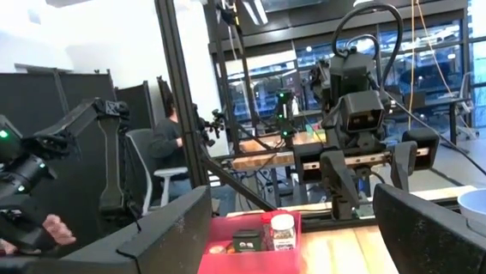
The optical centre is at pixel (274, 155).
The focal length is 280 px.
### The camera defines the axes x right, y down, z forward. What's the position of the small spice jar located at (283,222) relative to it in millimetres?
(21, 139, 558)

